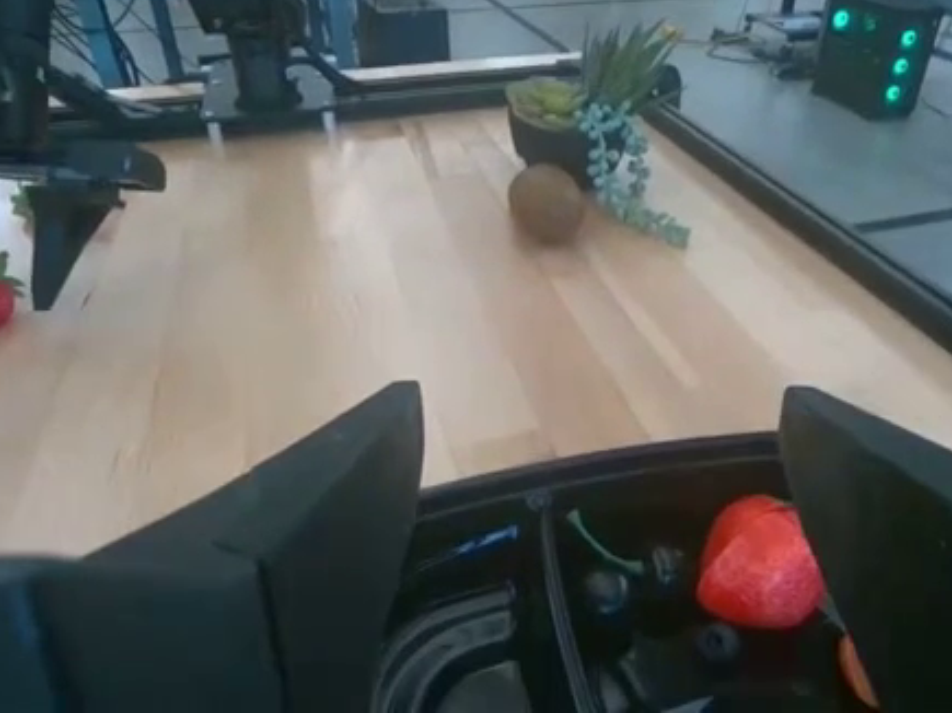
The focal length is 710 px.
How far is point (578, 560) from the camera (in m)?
0.262
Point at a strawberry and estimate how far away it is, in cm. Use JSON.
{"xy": [758, 563], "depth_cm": 24.3}
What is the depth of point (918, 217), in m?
2.389
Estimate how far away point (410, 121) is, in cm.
72.6
